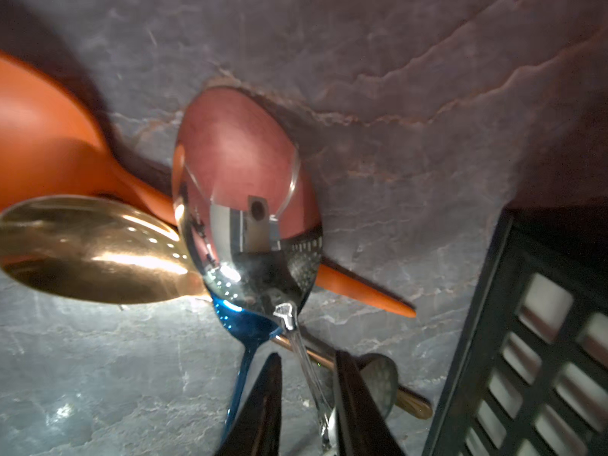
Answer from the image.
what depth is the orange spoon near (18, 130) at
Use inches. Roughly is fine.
3 in.
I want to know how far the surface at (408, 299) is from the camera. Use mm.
123 mm.
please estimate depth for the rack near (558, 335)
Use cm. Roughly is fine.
9 cm.
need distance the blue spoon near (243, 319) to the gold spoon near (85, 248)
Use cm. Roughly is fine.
5 cm.
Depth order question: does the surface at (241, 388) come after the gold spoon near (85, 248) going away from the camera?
Yes.
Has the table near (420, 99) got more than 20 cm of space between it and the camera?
No.
